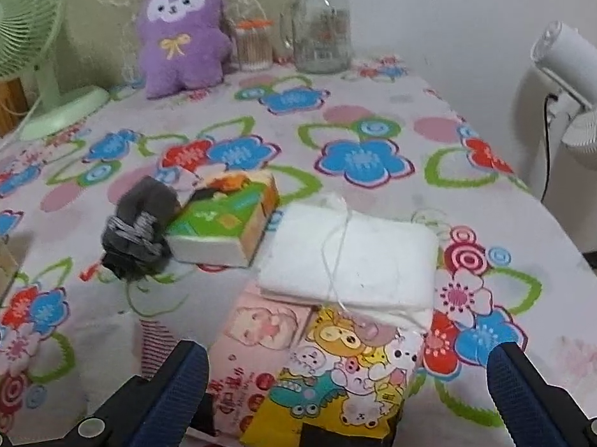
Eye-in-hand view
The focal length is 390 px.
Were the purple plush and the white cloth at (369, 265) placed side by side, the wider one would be the purple plush.
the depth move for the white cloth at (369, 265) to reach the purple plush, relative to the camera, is farther
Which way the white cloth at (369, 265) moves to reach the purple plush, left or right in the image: left.
